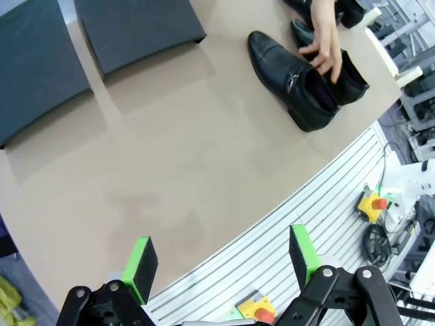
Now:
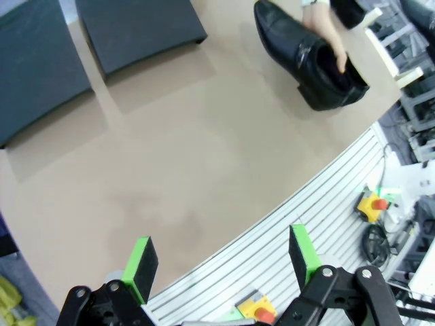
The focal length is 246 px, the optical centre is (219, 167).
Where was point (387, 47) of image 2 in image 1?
[386, 46]
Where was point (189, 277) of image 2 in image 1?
[189, 277]
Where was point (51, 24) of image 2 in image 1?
[50, 24]
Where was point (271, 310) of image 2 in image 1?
[271, 310]
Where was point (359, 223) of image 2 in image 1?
[359, 222]
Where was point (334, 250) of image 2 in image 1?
[334, 250]
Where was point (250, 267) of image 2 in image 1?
[250, 267]
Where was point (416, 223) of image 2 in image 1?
[417, 222]
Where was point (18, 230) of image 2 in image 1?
[17, 231]
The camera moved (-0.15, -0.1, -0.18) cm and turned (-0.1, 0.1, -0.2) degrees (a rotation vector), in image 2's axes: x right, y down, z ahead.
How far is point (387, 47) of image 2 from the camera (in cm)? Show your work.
Match in image 1: (386, 46)
Lens distortion: too large to triangulate
Depth ≈ 196.7 cm
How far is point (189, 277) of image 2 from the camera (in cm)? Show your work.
Match in image 1: (189, 277)
Lens distortion: too large to triangulate
Depth ≈ 56.3 cm
